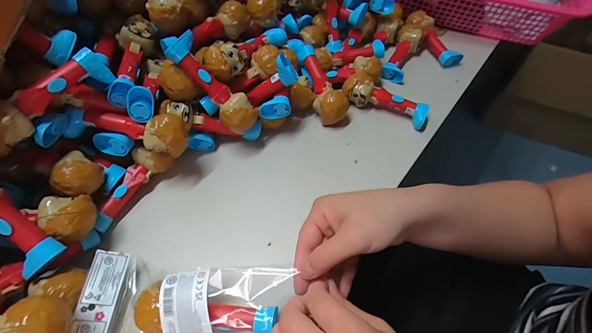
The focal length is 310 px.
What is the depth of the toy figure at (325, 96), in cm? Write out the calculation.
Opposite edges: (293, 39), (338, 122)
True span ≈ 14.1 cm
Span in pixels = √((338 - 293)² + (122 - 39)²) = 94 px
Distance = focal length · true span / span in pixels = 310 · 14.1 / 94 = 46.5 cm
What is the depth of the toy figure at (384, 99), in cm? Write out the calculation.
Opposite edges: (344, 81), (426, 122)
True span ≈ 13.3 cm
Span in pixels = √((426 - 344)² + (122 - 81)²) = 92 px
Distance = focal length · true span / span in pixels = 310 · 13.3 / 92 = 44.8 cm
